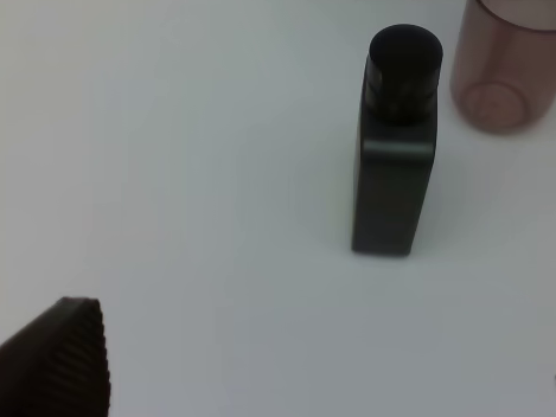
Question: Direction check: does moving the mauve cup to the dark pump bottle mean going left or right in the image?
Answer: left

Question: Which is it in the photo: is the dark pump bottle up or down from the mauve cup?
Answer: down

